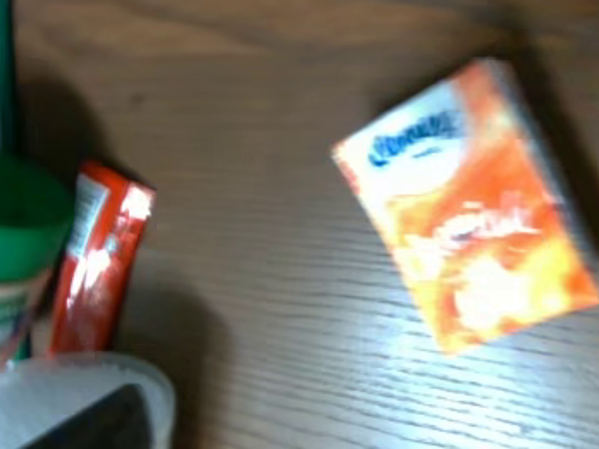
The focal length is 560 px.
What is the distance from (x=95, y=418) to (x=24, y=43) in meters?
0.22

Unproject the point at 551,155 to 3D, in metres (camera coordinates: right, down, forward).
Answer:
(0.077, -0.021, 0.163)

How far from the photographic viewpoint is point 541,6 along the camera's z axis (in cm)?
15.7

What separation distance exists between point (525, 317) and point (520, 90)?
0.228 ft

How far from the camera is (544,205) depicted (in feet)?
0.46

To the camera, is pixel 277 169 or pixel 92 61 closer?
pixel 277 169

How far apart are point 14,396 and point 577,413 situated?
0.21m

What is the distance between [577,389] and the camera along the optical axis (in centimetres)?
17.3

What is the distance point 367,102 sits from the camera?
0.19 metres

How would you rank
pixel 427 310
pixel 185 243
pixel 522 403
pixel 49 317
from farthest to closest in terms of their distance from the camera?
pixel 49 317 → pixel 185 243 → pixel 522 403 → pixel 427 310

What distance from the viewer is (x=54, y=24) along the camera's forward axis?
0.24m

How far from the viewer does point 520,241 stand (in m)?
0.14

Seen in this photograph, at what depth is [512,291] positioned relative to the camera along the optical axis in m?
0.15

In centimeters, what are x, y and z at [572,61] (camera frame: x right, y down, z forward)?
(8.1, -4.9, 15.6)

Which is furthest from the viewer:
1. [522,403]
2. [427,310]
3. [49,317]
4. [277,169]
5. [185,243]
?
[49,317]

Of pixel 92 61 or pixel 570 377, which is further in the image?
pixel 92 61

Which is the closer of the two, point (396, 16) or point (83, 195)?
point (396, 16)

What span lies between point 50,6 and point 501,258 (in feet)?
0.68

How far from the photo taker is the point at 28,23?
0.818 feet

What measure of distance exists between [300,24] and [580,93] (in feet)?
0.31

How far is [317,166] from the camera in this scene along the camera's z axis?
201 millimetres

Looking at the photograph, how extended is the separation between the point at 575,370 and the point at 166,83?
18.2 centimetres

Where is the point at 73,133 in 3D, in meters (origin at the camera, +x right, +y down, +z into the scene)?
(-0.095, -0.039, 0.250)
